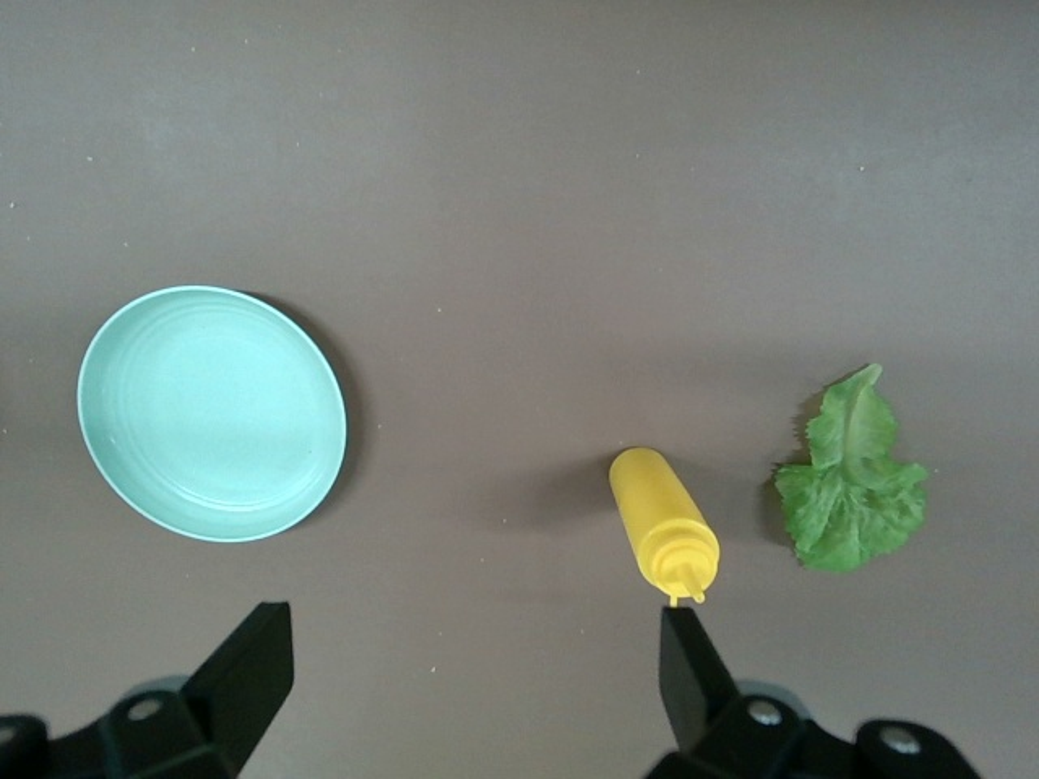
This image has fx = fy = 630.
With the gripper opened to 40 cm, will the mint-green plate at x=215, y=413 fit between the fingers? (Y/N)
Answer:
Y
